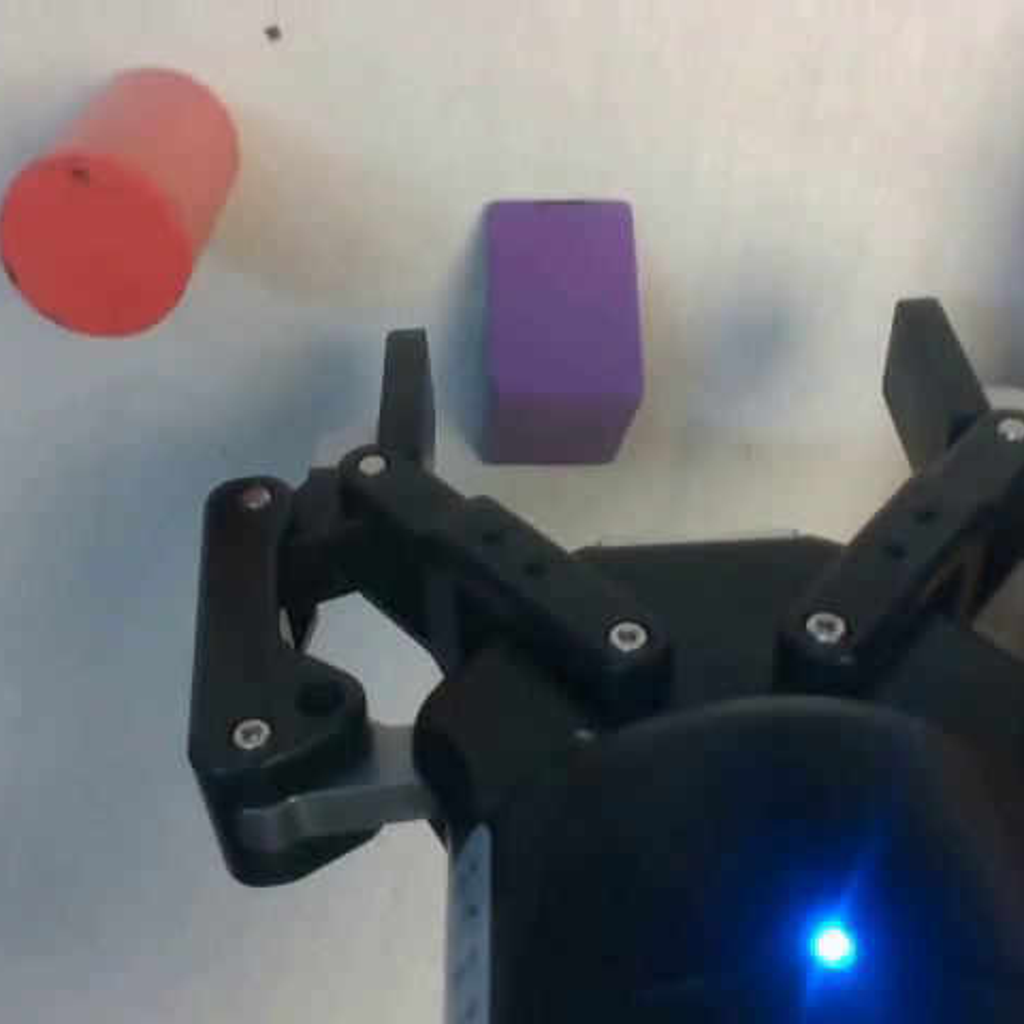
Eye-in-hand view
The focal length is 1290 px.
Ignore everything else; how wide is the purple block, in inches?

1

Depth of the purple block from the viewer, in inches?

10

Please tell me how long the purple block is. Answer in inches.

2

